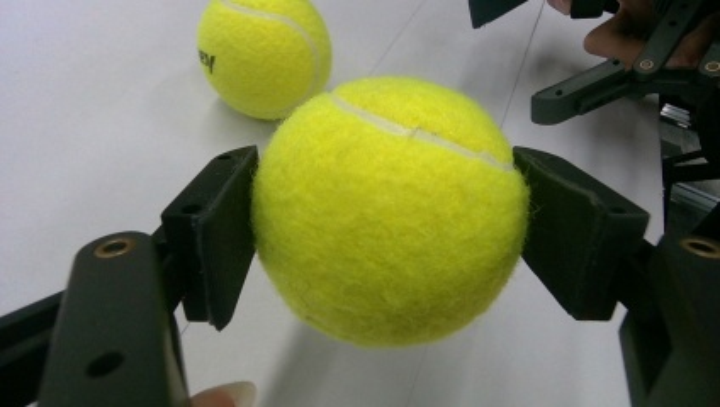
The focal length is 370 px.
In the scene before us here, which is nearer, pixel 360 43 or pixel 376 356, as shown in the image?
pixel 376 356

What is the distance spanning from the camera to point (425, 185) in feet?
0.25

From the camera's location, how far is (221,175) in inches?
3.53

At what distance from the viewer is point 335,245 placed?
0.08m

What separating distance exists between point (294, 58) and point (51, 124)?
130 millimetres

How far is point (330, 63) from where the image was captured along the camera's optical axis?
191mm

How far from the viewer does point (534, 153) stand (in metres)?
0.10

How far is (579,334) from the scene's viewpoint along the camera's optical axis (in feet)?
0.57

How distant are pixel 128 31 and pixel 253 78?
127 millimetres

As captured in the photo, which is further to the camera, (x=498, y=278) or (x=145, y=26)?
(x=145, y=26)

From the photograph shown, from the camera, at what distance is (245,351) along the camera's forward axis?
144 mm

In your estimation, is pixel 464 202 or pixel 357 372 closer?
pixel 464 202

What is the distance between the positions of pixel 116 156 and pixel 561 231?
0.640ft

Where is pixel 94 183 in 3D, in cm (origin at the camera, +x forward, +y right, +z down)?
(17.1, -12.5, -0.9)

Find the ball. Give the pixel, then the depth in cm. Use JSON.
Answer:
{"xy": [391, 211], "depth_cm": 7.5}

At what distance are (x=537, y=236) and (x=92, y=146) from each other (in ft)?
0.67

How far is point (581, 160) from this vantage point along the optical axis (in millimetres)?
237

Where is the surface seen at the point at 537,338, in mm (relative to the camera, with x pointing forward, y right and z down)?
(168, 82, 62)
